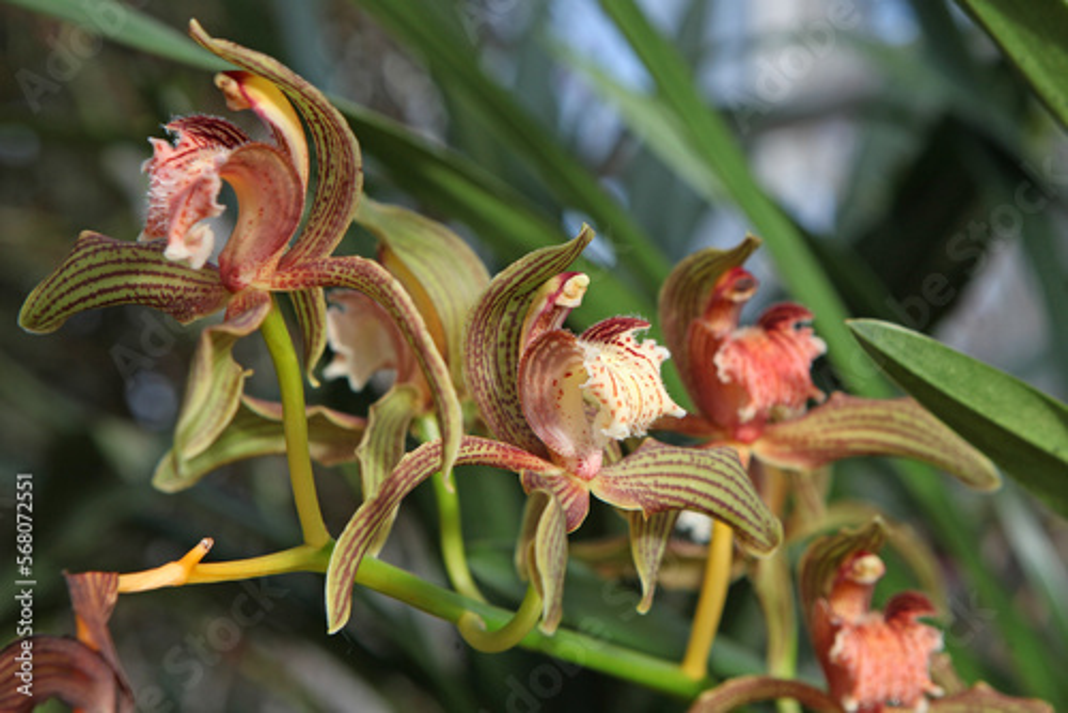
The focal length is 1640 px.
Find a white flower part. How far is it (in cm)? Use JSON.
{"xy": [624, 378], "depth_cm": 27.1}
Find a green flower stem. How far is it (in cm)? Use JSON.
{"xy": [537, 639], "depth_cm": 28.5}
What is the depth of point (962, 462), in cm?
31.4
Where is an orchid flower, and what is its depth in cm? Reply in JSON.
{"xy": [246, 248], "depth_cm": 26.2}
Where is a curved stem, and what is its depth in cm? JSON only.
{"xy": [295, 428], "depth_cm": 26.5}
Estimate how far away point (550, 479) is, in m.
0.27
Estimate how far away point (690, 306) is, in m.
0.32
